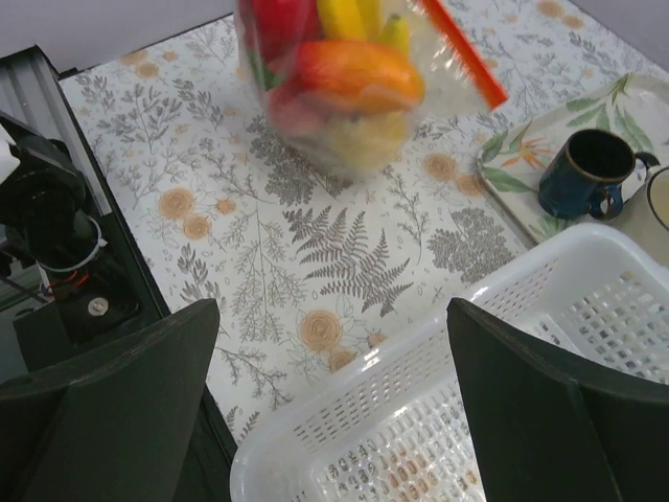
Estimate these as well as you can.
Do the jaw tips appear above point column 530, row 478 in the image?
yes
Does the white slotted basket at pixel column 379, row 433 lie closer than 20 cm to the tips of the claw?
no
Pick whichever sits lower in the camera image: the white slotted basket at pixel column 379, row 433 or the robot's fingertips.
the white slotted basket at pixel column 379, row 433
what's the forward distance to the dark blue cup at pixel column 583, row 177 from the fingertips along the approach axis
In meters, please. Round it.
0.22 m
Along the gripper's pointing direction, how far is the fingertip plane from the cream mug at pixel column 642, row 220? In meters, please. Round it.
0.17 m
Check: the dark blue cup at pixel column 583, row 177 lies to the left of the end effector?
no
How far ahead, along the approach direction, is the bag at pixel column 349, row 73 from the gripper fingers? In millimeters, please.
228 mm
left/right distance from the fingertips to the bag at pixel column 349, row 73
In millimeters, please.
12 mm to the right
